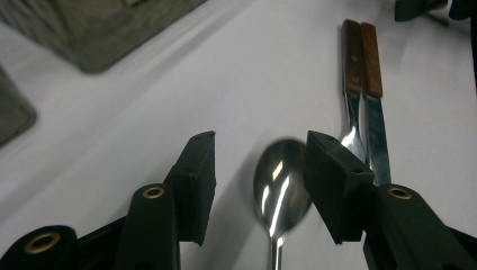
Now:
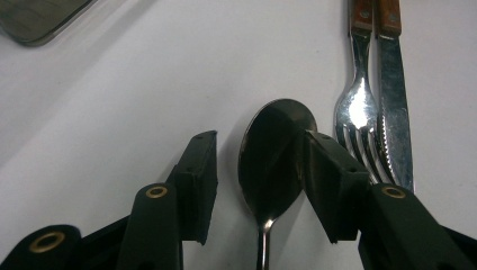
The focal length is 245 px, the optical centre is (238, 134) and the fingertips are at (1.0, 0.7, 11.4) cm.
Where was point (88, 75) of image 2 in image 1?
[135, 103]
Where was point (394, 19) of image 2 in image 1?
[377, 85]
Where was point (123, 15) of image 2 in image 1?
[166, 57]
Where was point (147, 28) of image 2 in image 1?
[185, 69]
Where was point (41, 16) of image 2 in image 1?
[102, 50]
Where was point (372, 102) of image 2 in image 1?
[362, 146]
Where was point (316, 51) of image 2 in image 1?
[318, 102]
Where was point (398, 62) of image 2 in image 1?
[381, 118]
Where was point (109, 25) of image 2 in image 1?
[154, 64]
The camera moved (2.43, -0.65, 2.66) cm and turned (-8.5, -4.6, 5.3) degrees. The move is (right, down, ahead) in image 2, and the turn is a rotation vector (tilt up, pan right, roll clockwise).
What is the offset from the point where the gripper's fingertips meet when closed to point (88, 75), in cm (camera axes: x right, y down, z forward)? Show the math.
In image 1: (135, 103)
Lens distortion: small
Corrected for the turn = (135, 103) rotated by (8.5, 4.6, -5.3) degrees = (151, 76)
Shift in x = 151 - 88 = 63 px
Pixels from centre = 151 - 238 = -87 px
Depth = (focal length × move right - pixels from centre × move ahead) / shift = (245 × 2.43 - (-87) × 2.66) / 63 = (595.35 - (-231.42)) / 63 = 826.77 / 63 = 13.1 cm
Right of the camera = (x - centre x) × depth / focal length = (88 - 238) × 13.1 / 245 = -8.0 cm
Down from the camera = (y - centre y) × depth / focal length = (75 - 134) × 13.1 / 245 = -3.2 cm
From the fingertips = (right, down, depth) - fingertips = (-8.0, -3.2, 13.1) - (1.0, 0.7, 11.4) = (-9.0, -3.9, 1.7) cm
If I closed now, would that point be between the fingertips? no
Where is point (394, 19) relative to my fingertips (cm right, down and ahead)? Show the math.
In image 1: (377, 85)
Lens distortion: small
Corrected for the turn = (377, 85) rotated by (8.5, 4.6, -5.3) degrees = (404, 27)
Shift in x = 404 - 394 = 10 px
Pixels from centre = 404 - 238 = 166 px
Depth = (focal length × move right - pixels from centre × move ahead) / shift = (245 × 2.43 - 166 × 2.66) / 10 = (595.35 - 441.56) / 10 = 153.79 / 10 = 15.4 cm
Right of the camera = (x - centre x) × depth / focal length = (394 - 238) × 15.4 / 245 = 9.8 cm
Down from the camera = (y - centre y) × depth / focal length = (19 - 134) × 15.4 / 245 = -7.2 cm
From the fingertips = (right, down, depth) - fingertips = (9.8, -7.2, 15.4) - (1.0, 0.7, 11.4) = (8.8, -7.9, 4.0) cm
If I closed now, would that point be between the fingertips? no
